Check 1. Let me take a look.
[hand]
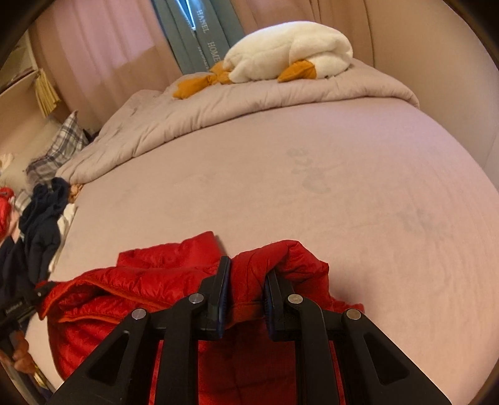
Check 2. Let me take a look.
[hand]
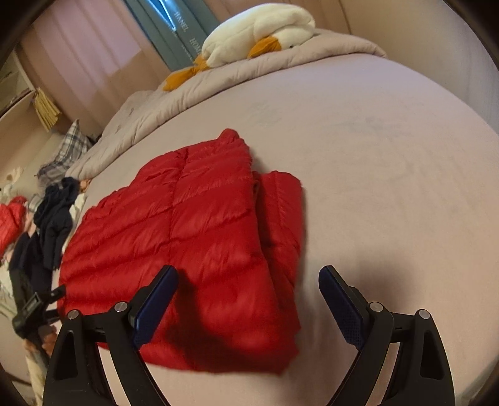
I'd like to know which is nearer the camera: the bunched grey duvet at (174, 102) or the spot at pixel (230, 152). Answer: the spot at pixel (230, 152)
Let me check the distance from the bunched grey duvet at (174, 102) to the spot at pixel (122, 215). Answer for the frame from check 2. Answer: about 58.8cm
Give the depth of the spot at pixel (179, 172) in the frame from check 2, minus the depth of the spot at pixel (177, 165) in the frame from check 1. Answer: -26.0cm
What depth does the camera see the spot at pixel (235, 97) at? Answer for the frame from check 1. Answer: about 50.3cm
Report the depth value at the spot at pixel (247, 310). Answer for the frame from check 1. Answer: about 8.6cm
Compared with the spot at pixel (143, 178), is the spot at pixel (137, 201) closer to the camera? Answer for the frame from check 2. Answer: yes
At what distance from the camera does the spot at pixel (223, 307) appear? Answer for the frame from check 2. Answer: about 10.0cm
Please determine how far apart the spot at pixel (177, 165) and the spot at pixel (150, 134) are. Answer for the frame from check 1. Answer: about 23.7cm
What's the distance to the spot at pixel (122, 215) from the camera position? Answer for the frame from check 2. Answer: about 16.5cm
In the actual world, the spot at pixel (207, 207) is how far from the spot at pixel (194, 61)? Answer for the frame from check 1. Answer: about 112.4cm
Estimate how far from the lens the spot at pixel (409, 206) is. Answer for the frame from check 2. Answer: about 14.2cm
